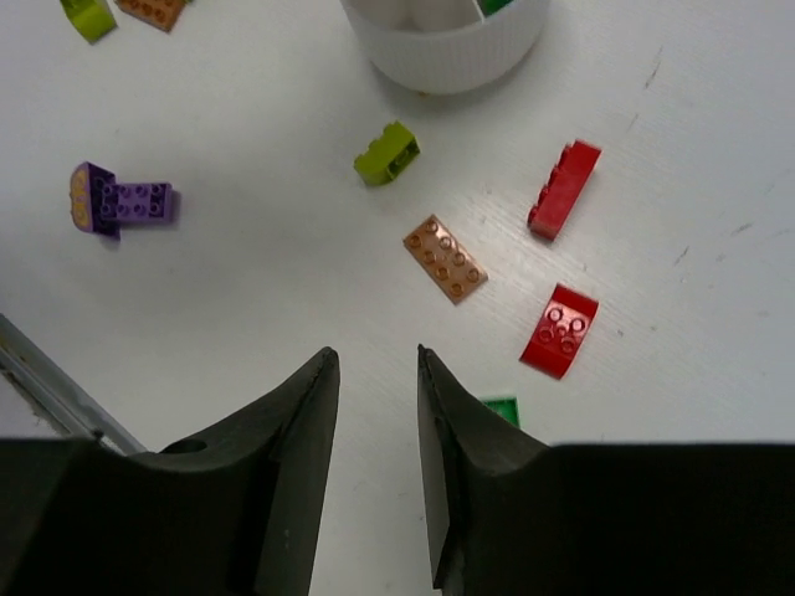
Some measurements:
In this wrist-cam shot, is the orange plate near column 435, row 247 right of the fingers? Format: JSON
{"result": true}
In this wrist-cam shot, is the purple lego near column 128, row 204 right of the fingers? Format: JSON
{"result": false}
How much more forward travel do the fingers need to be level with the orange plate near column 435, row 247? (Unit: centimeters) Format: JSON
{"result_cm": 18.4}
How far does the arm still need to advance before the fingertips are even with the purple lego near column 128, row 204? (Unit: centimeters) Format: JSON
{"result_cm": 24.4}
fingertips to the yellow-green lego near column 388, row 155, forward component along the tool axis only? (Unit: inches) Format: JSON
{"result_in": 9.0}
